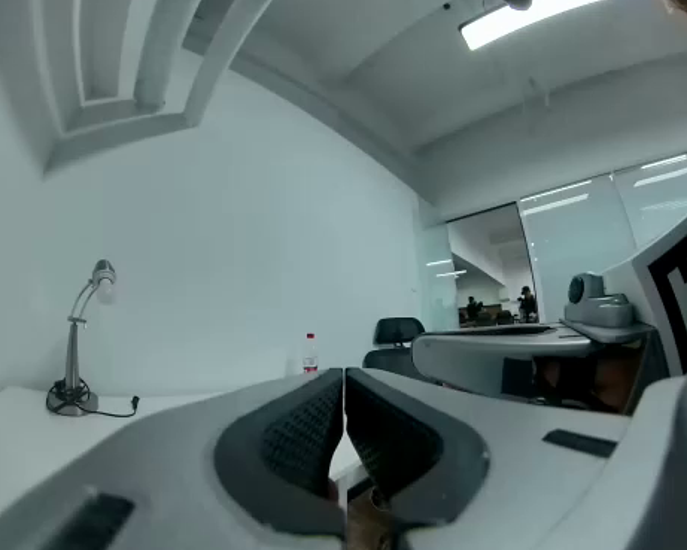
Q: What's the z-distance of the spot at (342,267) from the camera in centimetres? Roughly is fine. Spell it out.
A: one hundred thirty-two centimetres
Q: Is the distance from the camera to the spot at (342,242) smaller than the distance from the camera to the spot at (456,315)?
A: yes
Q: How far back from the lens is the spot at (464,237) in centimetres? Roughly is fine. Spell it out.
A: three hundred five centimetres
Q: am i right that the spot at (282,149) is further from camera than the spot at (200,158)
A: yes
Q: How far is the spot at (525,221) from where the picture was taken in centimetres? Roughly is fine. Spell it out.
A: one hundred ninety-eight centimetres
Q: How far is the spot at (282,149) located from the spot at (525,221) in centimetres? Roughly is fine. Spell it out.
A: two hundred forty-four centimetres
Q: I'm wondering how far the spot at (464,237) is from the spot at (200,158). Use centimetres. Roughly is fine. Spell it out.
A: three hundred twenty-nine centimetres
